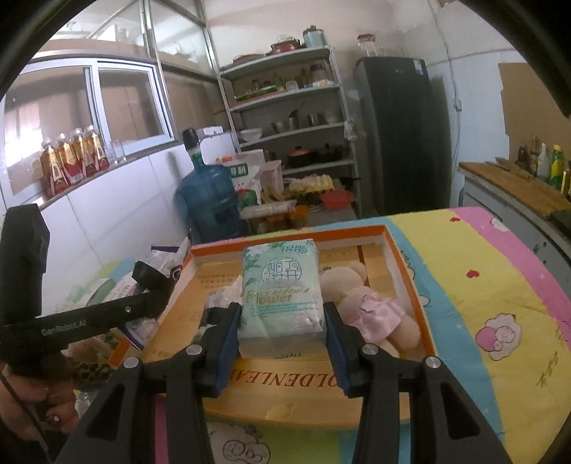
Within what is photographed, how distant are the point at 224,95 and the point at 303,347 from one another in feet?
6.62

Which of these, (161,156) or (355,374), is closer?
(355,374)

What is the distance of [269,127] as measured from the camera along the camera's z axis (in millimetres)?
1834

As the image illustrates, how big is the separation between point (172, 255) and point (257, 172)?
1205 millimetres

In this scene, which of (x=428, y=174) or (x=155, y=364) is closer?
(x=155, y=364)

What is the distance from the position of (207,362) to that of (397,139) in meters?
1.89

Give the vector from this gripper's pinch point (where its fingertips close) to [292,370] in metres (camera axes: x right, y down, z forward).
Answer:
(0.007, 0.065, 0.034)

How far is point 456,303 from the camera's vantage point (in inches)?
6.51

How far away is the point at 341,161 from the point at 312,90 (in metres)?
0.70

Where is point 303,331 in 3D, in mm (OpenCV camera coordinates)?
(10, 40, 100)

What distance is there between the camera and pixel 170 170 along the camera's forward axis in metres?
0.92

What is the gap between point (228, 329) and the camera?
0.308ft

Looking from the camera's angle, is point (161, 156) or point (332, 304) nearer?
point (332, 304)

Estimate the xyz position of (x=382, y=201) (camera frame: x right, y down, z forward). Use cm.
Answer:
(88.8, -42.8, 177.5)

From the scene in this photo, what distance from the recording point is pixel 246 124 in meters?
1.92

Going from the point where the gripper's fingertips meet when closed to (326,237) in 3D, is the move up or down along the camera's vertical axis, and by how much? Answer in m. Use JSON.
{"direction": "up", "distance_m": 0.052}

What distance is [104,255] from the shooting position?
53.1 centimetres

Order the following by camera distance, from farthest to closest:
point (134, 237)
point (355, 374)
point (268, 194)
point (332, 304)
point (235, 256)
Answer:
1. point (268, 194)
2. point (134, 237)
3. point (235, 256)
4. point (332, 304)
5. point (355, 374)

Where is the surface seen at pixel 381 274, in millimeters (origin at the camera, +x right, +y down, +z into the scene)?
(113, 29, 232)

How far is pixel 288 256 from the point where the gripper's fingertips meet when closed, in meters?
0.03

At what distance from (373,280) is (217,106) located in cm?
223.1

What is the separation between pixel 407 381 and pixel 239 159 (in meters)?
1.37

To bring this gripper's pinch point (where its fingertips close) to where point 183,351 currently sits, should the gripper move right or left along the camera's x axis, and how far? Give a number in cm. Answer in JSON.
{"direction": "left", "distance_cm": 4.1}

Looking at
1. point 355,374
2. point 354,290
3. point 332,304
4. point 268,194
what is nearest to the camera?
point 355,374

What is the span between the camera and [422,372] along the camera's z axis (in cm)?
6.1

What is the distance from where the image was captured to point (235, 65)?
4.501 ft

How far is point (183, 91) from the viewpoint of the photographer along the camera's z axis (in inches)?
48.39
